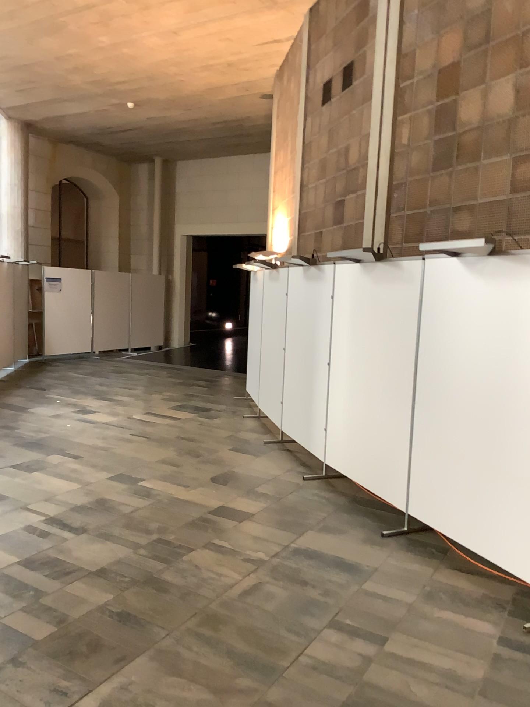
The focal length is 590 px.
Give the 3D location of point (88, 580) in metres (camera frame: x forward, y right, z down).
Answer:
(3.30, -0.99, 1.32)

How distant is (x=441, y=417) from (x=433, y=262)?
103 cm

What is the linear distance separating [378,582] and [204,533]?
1215mm

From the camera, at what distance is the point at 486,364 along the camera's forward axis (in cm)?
348

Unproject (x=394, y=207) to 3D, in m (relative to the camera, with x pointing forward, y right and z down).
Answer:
(4.74, 1.06, -1.12)

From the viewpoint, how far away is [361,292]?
4.73 m

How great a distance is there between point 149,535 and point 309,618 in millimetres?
1329

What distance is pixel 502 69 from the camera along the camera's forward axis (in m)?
3.70

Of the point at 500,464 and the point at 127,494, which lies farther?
the point at 127,494

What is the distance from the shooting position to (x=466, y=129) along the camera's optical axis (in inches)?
157

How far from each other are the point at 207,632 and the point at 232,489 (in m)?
2.01

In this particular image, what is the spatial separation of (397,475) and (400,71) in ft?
10.4

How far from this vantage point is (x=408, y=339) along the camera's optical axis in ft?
13.5

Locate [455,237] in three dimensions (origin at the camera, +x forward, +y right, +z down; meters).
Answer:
(4.08, 1.33, -0.75)

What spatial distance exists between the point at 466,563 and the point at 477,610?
1.74 ft

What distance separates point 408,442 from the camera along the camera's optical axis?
13.6 feet

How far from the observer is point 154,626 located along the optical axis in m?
2.88

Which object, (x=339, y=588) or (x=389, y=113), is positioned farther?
(x=389, y=113)

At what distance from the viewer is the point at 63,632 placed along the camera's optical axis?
280 centimetres

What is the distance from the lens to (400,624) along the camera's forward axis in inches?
118
